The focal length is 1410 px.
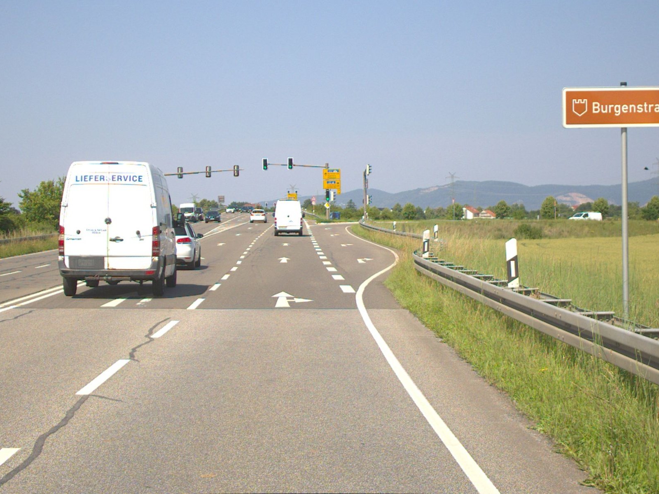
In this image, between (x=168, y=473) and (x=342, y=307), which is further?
(x=342, y=307)

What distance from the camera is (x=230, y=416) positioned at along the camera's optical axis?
36.5 ft

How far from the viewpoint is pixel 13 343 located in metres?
17.4

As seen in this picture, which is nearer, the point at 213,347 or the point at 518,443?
the point at 518,443

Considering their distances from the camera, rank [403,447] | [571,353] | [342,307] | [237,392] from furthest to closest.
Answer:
[342,307] > [571,353] > [237,392] > [403,447]

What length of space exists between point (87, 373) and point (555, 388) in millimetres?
4892

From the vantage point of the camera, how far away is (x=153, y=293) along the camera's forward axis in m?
28.8

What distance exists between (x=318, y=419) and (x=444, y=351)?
5.90m

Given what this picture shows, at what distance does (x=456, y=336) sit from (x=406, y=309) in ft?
20.2

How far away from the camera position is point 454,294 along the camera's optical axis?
23.9 m

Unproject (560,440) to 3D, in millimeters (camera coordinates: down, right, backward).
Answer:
(1365, 1637, -10047)

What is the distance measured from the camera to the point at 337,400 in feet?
40.3

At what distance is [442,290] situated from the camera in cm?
2555

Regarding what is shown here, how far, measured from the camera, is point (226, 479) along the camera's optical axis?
8.46 meters

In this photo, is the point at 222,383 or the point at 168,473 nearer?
the point at 168,473

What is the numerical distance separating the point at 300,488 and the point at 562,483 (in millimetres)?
1557

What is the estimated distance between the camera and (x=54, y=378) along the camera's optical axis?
13790 millimetres

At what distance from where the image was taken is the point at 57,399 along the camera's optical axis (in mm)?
12053

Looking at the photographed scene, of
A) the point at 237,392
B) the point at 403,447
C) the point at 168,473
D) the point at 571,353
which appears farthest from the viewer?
the point at 571,353

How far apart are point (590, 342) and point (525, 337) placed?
404 cm

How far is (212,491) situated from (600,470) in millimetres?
2490

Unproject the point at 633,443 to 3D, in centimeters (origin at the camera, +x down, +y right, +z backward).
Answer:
(130, 202, -942)

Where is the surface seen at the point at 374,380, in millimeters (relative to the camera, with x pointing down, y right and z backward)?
(1294, 436, -13766)
